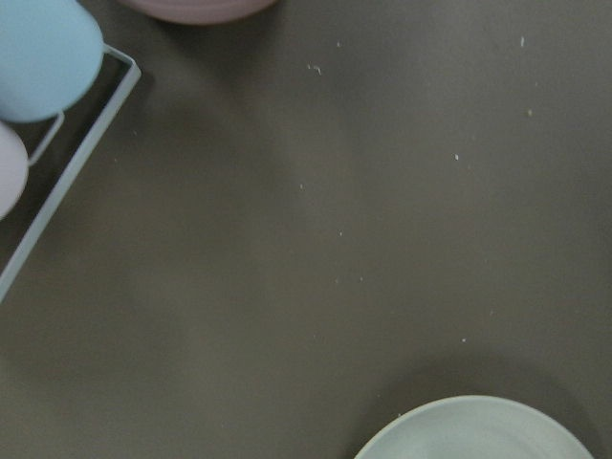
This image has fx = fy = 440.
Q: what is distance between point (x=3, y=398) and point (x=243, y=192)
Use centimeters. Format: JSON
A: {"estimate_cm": 19}
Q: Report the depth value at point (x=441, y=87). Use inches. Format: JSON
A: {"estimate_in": 12}
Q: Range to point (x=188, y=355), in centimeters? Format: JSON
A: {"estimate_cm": 28}
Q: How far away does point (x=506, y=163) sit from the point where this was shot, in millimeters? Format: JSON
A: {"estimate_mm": 307}
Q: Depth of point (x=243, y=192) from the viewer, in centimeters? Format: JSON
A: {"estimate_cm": 29}
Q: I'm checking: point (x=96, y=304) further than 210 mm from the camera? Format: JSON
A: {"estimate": true}
